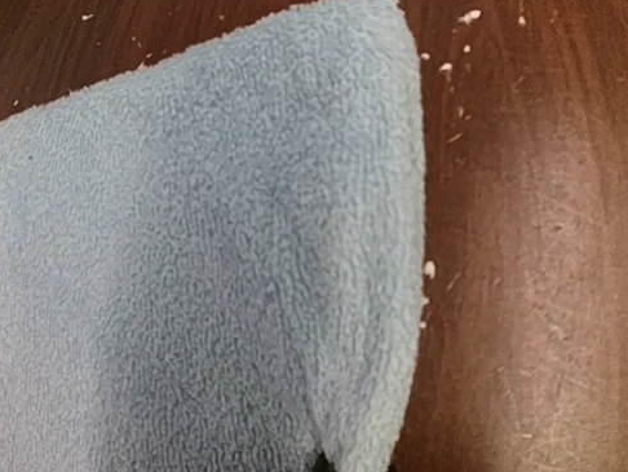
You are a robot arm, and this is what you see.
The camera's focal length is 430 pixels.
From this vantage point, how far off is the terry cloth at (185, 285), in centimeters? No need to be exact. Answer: 11
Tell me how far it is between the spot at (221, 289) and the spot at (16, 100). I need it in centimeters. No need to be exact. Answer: 14
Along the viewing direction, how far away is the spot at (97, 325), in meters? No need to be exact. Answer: 0.12
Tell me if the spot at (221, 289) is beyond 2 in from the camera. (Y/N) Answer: Y.
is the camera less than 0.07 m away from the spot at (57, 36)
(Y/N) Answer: N.
